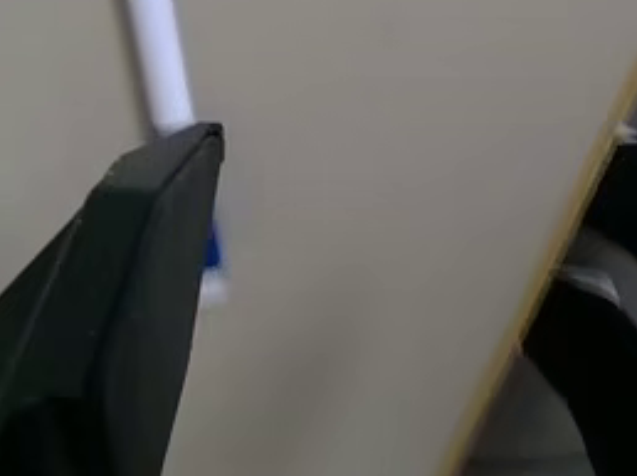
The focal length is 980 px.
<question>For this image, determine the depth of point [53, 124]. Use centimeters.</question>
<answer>Around 23.0 cm.</answer>
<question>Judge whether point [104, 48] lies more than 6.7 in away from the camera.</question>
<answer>Yes.</answer>
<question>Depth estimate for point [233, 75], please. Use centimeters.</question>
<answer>Around 22.9 cm.</answer>
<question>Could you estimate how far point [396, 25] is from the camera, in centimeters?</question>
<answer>Around 22.8 cm.</answer>
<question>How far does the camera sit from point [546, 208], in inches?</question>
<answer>Around 9.9 in.</answer>
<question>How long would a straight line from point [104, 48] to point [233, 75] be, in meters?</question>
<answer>Around 0.030 m.</answer>
